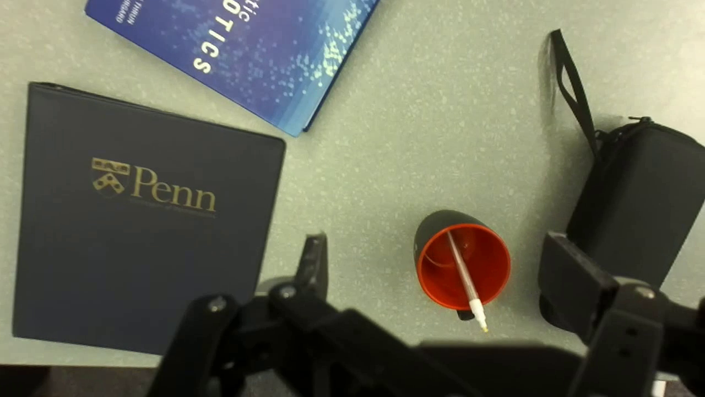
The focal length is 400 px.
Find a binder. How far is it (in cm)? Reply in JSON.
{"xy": [148, 258], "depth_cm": 46.1}
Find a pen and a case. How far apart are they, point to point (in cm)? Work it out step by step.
Pen: pixel (466, 273), depth: about 40.9 cm
Case: pixel (644, 203), depth: about 40.6 cm
Offset in the image plane: about 19.2 cm
Depth offset = 40.9 - 40.6 = 0.3 cm
Distance = sqrt(offset in the image plane^2 + depth offset^2) = sqrt(19.2^2 + 0.3^2) = 19.2 cm
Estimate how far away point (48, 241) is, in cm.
44.5
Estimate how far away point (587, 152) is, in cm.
44.7
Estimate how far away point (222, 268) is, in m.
0.475
